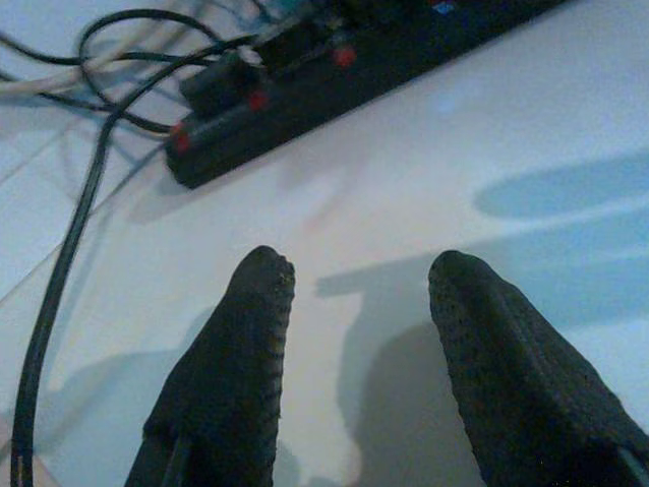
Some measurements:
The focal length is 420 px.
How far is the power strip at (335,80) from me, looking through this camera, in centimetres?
21.1
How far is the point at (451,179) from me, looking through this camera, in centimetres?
15.1
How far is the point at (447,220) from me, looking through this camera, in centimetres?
13.8
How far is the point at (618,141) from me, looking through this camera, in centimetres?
12.5
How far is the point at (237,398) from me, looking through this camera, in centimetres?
6.2
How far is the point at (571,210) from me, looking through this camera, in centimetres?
11.7
